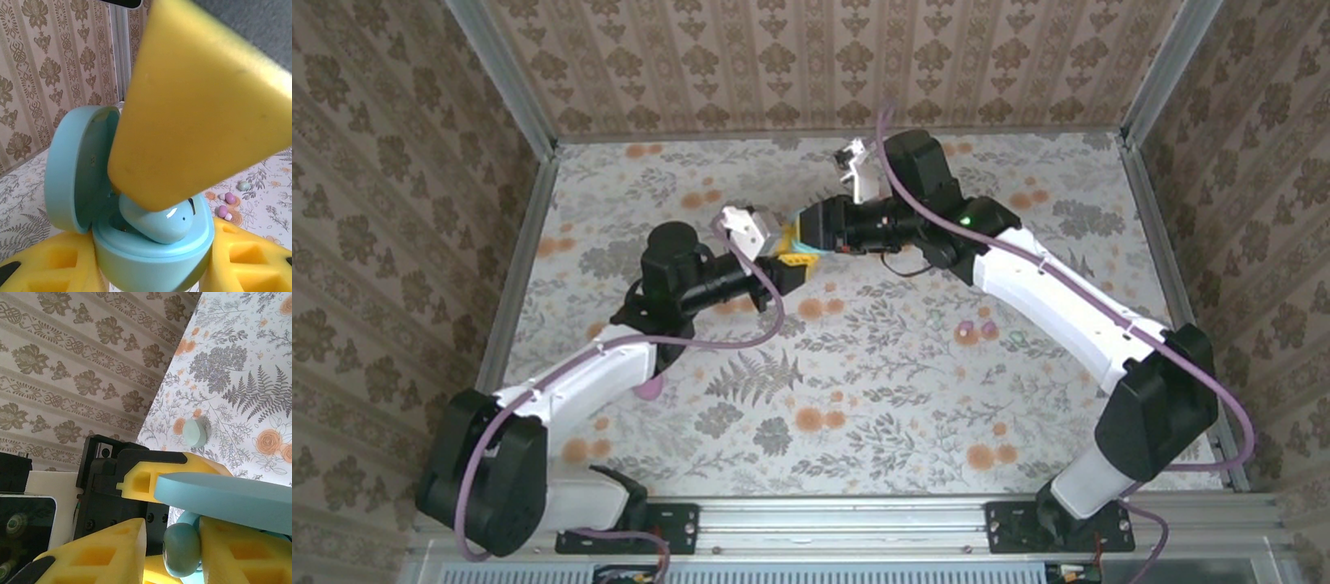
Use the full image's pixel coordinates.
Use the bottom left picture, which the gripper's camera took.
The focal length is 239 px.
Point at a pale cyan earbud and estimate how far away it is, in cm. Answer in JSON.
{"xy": [180, 548], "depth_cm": 8.3}
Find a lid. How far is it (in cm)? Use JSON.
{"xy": [247, 502], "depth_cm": 6.2}
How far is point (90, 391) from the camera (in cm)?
62.2
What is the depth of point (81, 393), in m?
0.612
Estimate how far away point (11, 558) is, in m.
0.093
